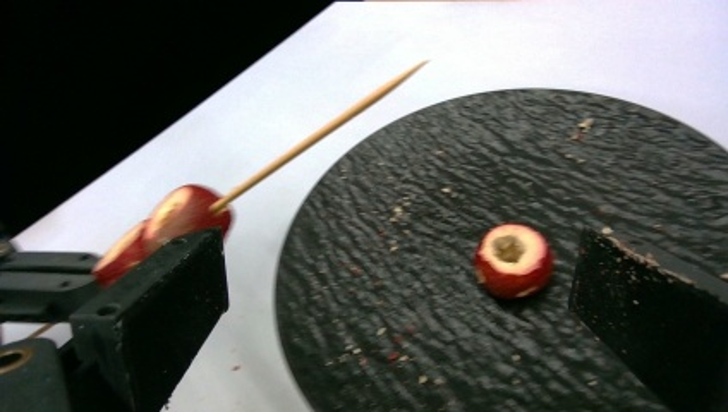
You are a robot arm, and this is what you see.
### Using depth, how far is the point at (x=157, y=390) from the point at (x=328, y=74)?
36.5 centimeters

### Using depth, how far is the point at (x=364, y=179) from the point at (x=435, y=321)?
10.1 centimeters

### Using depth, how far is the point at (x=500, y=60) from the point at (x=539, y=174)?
14.0 centimeters

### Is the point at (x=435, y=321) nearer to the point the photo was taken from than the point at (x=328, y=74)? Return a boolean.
true

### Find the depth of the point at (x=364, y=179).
23.3 centimeters

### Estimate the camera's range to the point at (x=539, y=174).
19.3 centimeters

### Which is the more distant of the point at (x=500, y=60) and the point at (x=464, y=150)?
the point at (x=500, y=60)

